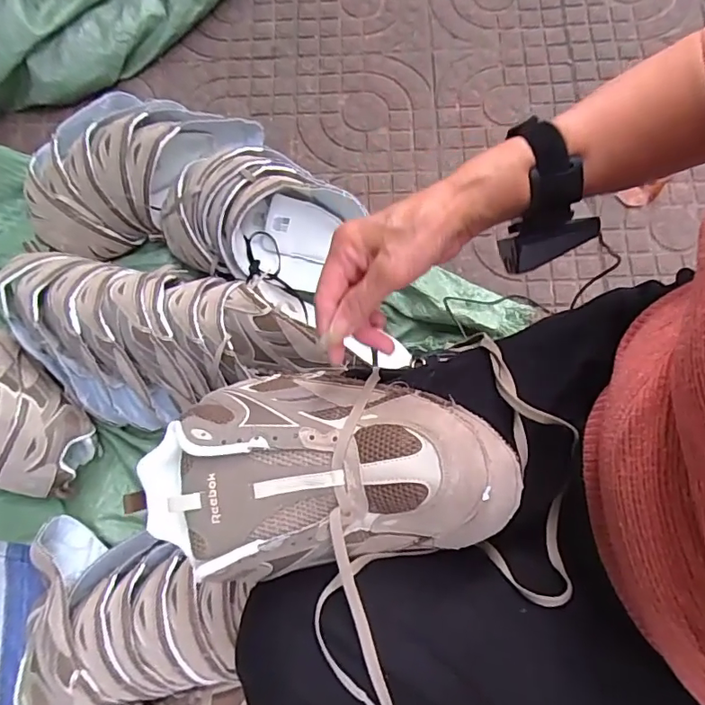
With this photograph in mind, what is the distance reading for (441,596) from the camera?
0.357 m

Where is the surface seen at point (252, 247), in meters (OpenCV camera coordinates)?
(-0.147, -0.153, 0.739)

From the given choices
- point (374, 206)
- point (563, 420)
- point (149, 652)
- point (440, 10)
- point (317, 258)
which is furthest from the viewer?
point (440, 10)

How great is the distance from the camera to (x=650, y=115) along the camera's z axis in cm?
31.2

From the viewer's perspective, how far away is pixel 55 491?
655 millimetres

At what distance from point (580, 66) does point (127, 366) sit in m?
0.913

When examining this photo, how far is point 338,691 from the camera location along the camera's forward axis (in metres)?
0.333

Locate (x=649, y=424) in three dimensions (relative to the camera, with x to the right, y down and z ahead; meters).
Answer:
(0.164, 0.040, 0.279)

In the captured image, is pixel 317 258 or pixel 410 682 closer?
pixel 410 682

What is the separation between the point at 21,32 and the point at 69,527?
729 millimetres

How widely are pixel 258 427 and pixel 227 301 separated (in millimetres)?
331

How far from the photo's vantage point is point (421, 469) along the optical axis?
0.334 meters

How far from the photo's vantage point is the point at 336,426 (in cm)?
36.8

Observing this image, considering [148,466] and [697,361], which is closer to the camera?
[697,361]

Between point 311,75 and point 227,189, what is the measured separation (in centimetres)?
37.0

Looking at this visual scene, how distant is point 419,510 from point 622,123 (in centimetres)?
28.0

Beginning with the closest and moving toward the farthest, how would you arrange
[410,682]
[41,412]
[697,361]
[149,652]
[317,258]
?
[697,361]
[410,682]
[149,652]
[41,412]
[317,258]

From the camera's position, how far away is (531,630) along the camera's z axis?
0.337 metres

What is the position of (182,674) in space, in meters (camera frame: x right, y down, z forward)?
(-0.190, 0.362, 0.567)

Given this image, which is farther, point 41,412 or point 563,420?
point 41,412

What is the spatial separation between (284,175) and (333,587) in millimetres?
524

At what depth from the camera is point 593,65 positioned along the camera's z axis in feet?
2.969

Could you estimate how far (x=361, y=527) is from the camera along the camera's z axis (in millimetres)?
361
